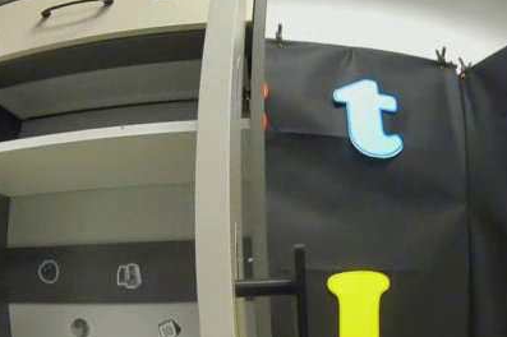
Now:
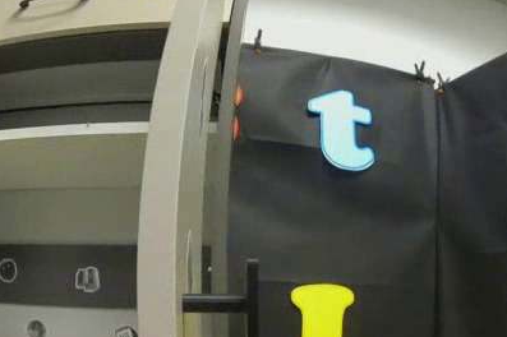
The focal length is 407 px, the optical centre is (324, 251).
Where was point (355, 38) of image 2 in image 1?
[374, 28]
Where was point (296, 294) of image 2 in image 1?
[333, 281]
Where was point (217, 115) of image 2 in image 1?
[248, 111]
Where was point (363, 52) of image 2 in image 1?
[383, 41]
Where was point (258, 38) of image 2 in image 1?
[279, 33]
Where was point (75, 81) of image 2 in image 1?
[103, 85]
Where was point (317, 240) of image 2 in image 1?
[351, 228]
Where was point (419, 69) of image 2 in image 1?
[440, 55]
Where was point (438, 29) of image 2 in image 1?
[456, 15]
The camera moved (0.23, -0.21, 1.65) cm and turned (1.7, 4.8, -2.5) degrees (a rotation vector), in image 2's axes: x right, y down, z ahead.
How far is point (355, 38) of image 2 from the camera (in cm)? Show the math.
In image 1: (374, 28)
Lens distortion: too large to triangulate
Depth ≈ 123.5 cm
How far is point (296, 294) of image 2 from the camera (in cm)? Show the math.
In image 1: (333, 281)
Lens distortion: too large to triangulate
Depth ≈ 102.9 cm
